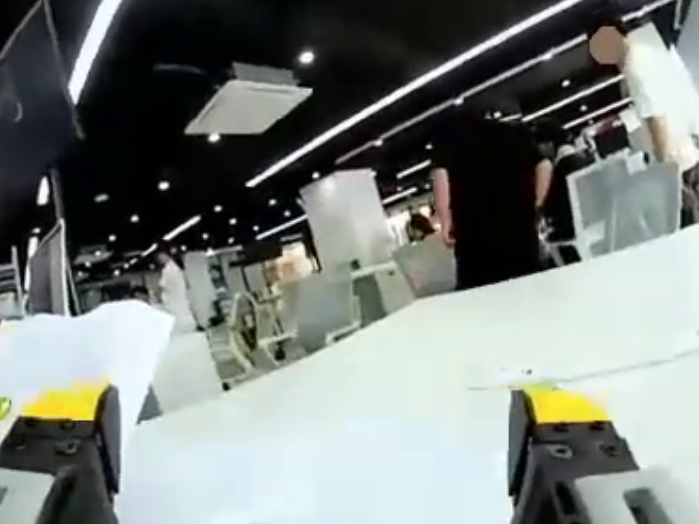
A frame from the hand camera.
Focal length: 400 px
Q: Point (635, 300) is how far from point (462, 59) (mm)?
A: 4126 millimetres
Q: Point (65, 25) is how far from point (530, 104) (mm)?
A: 6216 millimetres
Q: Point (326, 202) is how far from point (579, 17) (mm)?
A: 4554 millimetres
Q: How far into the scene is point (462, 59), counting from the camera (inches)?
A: 149.5 inches
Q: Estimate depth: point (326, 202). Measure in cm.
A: 604.3 centimetres
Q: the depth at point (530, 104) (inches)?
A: 218.6 inches
